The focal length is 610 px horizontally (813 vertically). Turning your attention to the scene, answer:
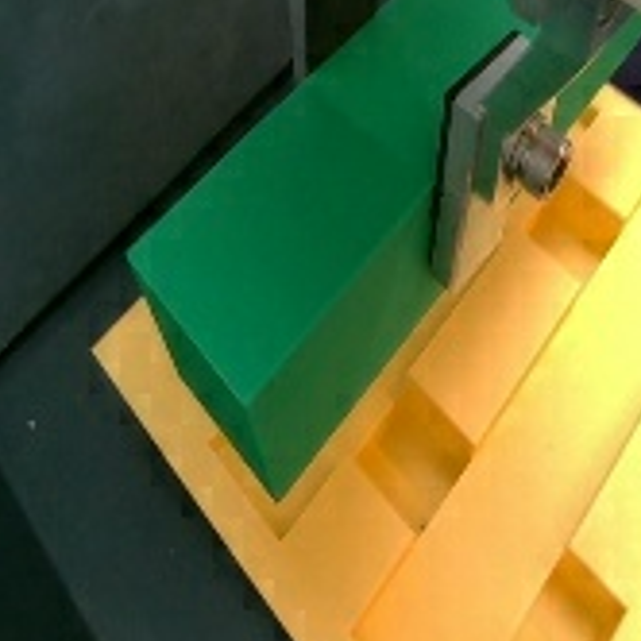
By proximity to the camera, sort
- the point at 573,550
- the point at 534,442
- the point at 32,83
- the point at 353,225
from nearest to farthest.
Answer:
the point at 353,225
the point at 573,550
the point at 534,442
the point at 32,83

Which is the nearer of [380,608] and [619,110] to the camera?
[380,608]

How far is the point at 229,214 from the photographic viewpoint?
4.70 inches

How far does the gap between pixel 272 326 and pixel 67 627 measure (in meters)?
0.191

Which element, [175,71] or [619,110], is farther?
[175,71]

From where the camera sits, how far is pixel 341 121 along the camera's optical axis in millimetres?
128

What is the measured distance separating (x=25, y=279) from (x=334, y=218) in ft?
0.803

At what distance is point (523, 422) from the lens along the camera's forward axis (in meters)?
0.228

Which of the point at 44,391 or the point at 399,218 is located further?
the point at 44,391

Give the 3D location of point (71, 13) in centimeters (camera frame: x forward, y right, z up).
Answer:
(30.8, -12.5, 11.6)

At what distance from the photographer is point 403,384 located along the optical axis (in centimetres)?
24.0

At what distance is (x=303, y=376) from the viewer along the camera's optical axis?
11.6 cm

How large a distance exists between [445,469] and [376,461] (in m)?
0.028

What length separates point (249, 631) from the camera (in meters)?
0.251

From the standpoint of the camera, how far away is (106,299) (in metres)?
0.323

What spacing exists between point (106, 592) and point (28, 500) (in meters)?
0.053

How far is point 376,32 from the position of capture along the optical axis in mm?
139

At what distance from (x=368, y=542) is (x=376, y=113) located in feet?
0.397

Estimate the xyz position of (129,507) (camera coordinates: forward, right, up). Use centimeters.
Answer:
(27.7, -8.5, -6.3)

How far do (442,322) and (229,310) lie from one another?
153mm

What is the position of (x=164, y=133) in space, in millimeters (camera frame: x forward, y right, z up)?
(335, -85, 77)

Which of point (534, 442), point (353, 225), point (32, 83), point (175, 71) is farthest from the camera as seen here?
point (175, 71)

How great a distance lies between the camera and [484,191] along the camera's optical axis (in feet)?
0.370
